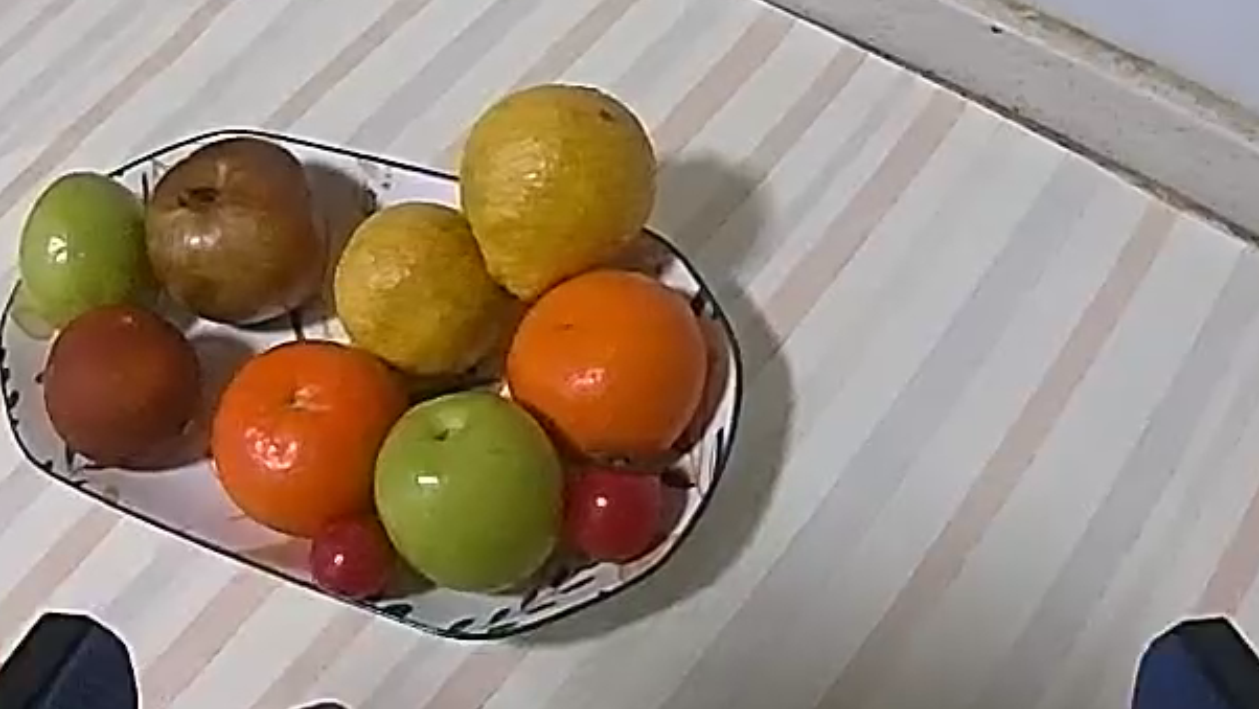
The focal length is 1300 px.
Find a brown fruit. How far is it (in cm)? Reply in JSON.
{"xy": [237, 239], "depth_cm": 41.8}
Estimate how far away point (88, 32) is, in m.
0.575
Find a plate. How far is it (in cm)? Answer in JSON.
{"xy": [561, 599], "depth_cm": 37.1}
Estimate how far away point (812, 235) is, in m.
0.467
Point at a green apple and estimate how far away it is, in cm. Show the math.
Position in the image: (469, 486)
Edge pixels: (468, 392), (468, 588)
Size in the image = 588 - 392 = 196 px
Physical size ≈ 5.7 cm
Depth = focal length * physical size / size in the image = 1300 * 5.7 / 196 = 37.8 cm
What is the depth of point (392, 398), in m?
0.393
